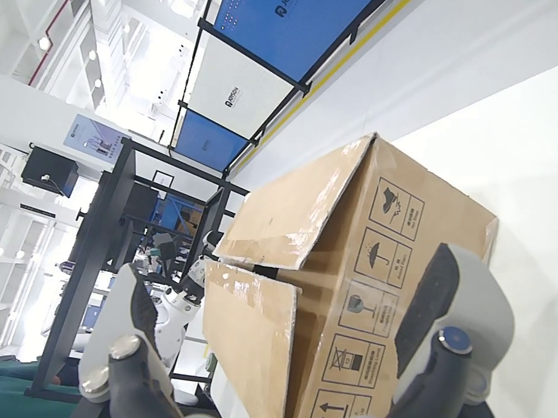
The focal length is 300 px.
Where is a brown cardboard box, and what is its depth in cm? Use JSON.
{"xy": [350, 228], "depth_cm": 20.7}
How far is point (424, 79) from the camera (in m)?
1.496
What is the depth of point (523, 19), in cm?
107.4
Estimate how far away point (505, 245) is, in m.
0.272
